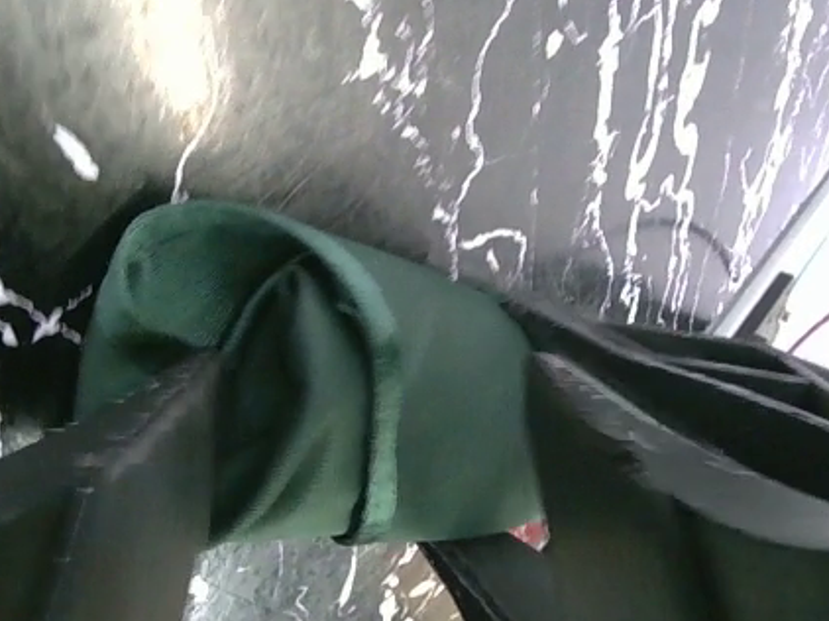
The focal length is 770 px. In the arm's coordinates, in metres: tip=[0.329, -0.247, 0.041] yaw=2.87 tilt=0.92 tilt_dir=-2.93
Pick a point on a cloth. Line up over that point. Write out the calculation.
Cloth: pixel (368, 425)
Where the gripper would land: (376, 365)
Gap right in the image ≈ -0.004 m
Gap up in the image ≈ -0.012 m
Image right, in the arm's axes = (cos(yaw), sin(yaw)) = (cos(2.87), sin(2.87)) = (-0.963, 0.268)
Image up, in the arm's axes = (-sin(yaw), cos(yaw)) = (-0.268, -0.963)
Move = gap right · image right + gap up · image up = -0.004 · (-0.963, 0.268) + (-0.012) · (-0.268, -0.963) = (0.007, 0.010) m
New position = tip + move = (0.329, -0.247) + (0.007, 0.010) = (0.336, -0.237) m
Length of the move = √(0.007² + 0.010²) = 0.012 m
Lined up to begin with (within 0.02 m)? 0.012 < 0.02, so yes
